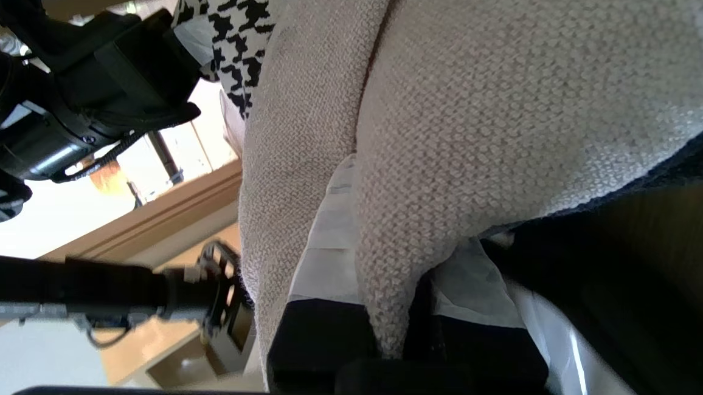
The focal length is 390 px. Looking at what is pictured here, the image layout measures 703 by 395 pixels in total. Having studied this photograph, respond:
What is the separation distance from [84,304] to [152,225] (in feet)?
3.239

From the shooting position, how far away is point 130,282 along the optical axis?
0.590m

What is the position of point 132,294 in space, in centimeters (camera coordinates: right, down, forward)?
(-32.7, 14.5, 58.2)

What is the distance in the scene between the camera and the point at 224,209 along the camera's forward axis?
1.595 metres

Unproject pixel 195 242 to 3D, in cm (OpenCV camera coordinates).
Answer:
(-61.1, 17.4, 153.2)

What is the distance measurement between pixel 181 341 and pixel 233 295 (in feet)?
1.854

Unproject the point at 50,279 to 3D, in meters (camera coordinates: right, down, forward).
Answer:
(-0.413, 0.113, 0.532)

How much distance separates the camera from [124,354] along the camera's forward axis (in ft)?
3.484

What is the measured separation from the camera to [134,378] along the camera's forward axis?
1.039 m

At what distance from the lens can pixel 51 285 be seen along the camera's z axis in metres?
0.530

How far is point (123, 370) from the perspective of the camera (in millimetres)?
1041

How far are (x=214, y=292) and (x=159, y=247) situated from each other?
0.980 metres

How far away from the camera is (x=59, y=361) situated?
119.8 cm

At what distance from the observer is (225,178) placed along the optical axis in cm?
160.5

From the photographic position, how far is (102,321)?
0.554 meters
